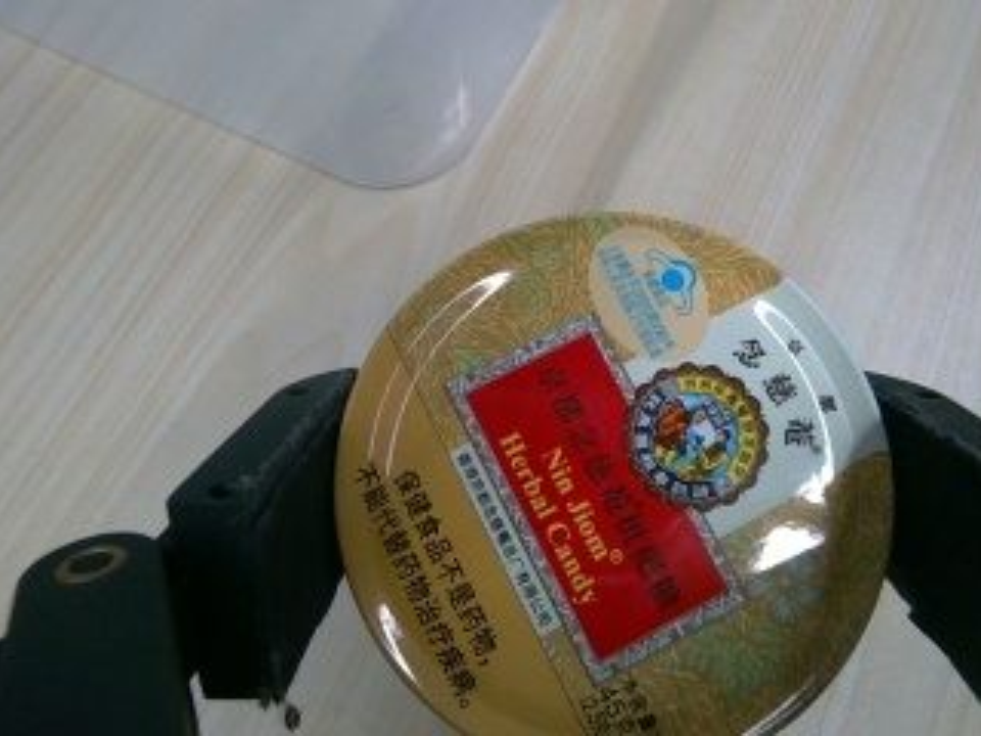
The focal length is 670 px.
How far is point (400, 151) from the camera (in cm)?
19.6
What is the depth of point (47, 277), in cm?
18.7
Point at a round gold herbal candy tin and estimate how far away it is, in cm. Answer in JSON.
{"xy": [611, 483], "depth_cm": 7.4}
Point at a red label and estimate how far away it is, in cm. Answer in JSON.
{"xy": [620, 544], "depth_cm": 7.3}
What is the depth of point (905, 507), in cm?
8.4
